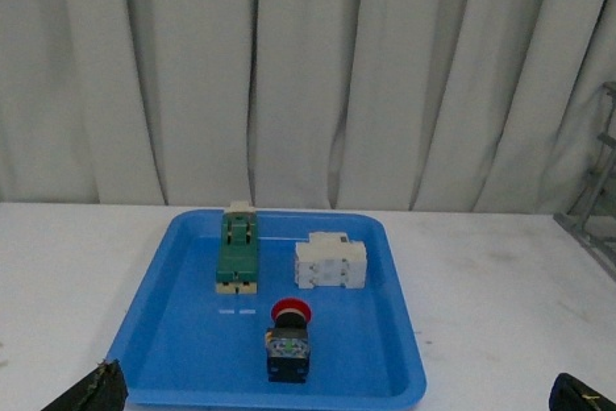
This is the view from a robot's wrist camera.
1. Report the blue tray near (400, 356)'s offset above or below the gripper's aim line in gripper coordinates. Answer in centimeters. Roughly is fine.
Down 24 centimeters.
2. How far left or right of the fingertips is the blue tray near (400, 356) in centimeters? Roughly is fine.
Right 10 centimeters.
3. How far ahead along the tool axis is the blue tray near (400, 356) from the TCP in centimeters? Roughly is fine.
28 centimeters.
